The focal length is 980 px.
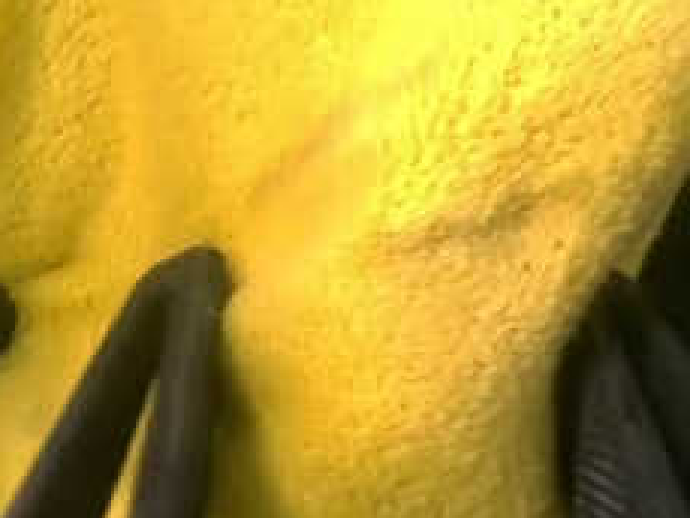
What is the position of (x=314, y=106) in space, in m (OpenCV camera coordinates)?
(-0.004, -0.019, 0.127)

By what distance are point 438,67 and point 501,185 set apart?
15mm

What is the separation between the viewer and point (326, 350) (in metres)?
0.115

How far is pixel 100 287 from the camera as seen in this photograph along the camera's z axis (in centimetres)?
15.2

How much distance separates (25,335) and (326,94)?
0.067 meters

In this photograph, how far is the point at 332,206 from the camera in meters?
0.118

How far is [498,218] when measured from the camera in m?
0.110

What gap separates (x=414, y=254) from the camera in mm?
111

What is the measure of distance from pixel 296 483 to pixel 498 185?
1.70 inches

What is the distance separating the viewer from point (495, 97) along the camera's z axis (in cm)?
10.7

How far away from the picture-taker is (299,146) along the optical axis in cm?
12.8

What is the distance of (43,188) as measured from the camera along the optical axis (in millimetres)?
152

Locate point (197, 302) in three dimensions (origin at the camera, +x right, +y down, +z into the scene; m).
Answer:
(-0.019, 0.006, 0.124)

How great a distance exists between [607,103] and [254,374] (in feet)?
0.169

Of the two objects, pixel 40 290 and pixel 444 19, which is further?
pixel 40 290

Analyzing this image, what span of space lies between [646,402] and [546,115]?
0.107 ft

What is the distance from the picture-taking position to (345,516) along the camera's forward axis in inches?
4.63

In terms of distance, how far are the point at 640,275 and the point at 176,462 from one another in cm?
6.9

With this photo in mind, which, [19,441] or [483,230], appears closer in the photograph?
[483,230]

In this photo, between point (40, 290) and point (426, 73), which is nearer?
point (426, 73)

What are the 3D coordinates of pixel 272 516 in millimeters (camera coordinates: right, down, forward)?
(-9, 33, 121)
